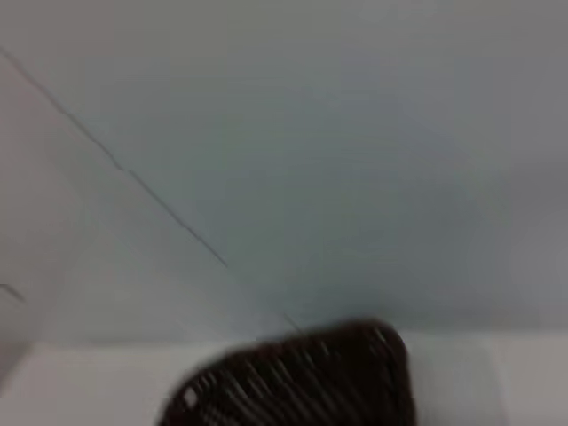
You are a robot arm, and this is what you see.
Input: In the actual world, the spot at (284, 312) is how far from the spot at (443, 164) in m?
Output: 0.253 meters
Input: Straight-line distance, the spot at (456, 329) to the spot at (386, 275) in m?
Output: 0.097 meters
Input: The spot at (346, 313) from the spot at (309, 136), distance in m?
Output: 0.222 meters
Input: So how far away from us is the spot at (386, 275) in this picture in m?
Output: 0.421 meters
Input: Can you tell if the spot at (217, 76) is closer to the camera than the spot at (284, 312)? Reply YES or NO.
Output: YES
